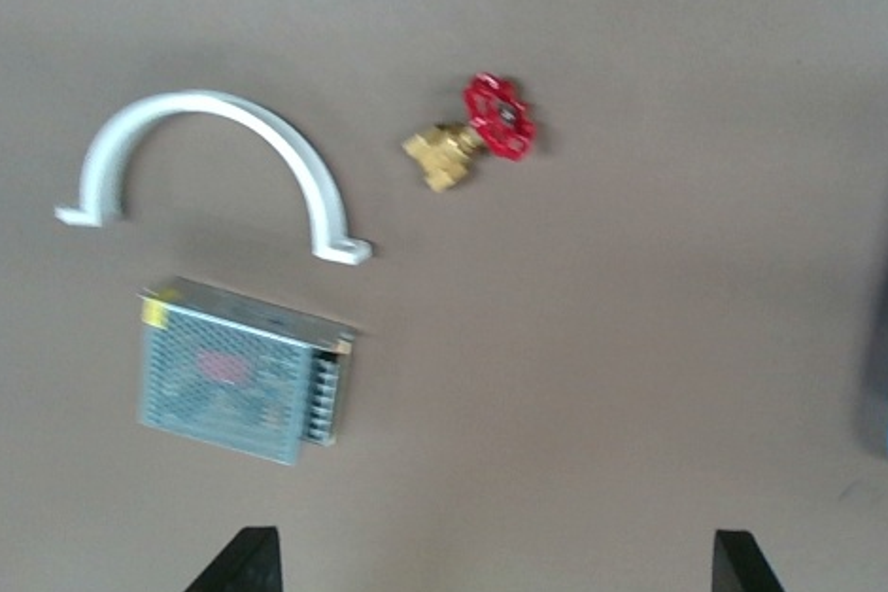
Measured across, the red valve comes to 4.9 centimetres.
